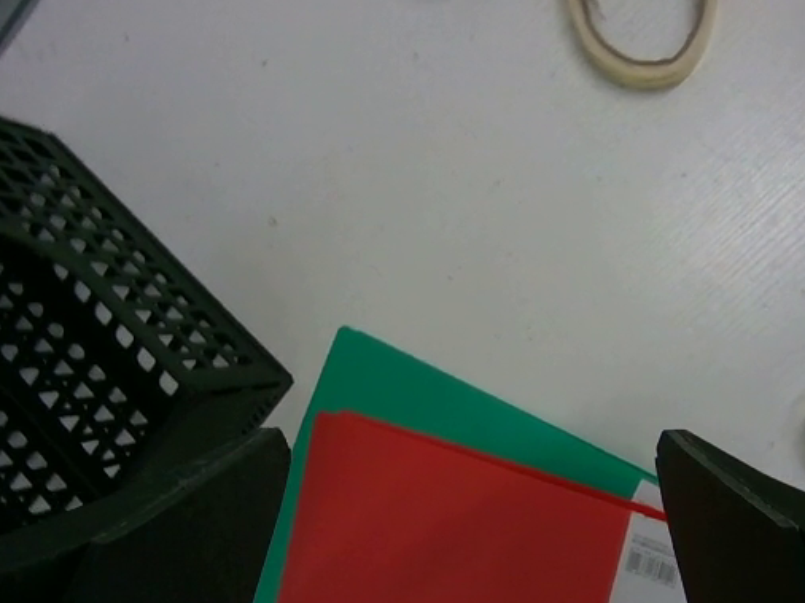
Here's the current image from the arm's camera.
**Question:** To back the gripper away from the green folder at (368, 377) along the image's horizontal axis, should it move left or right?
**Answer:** right

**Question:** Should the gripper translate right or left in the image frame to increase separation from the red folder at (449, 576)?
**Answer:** right

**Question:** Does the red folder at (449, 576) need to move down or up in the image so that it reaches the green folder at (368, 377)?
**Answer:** up

